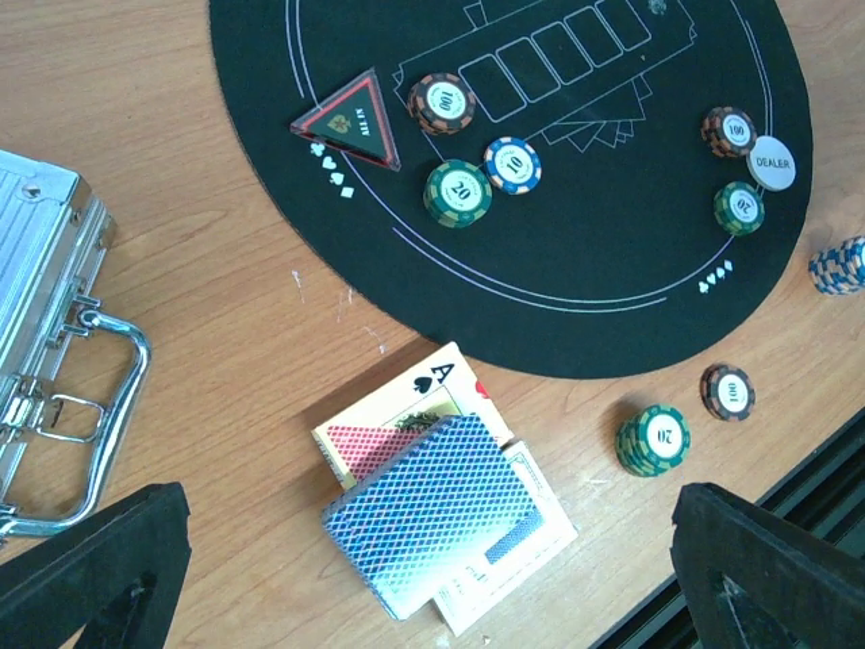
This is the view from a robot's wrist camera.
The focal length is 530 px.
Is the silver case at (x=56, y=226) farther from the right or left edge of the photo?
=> Right.
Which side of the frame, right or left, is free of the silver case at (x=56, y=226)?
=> Right.
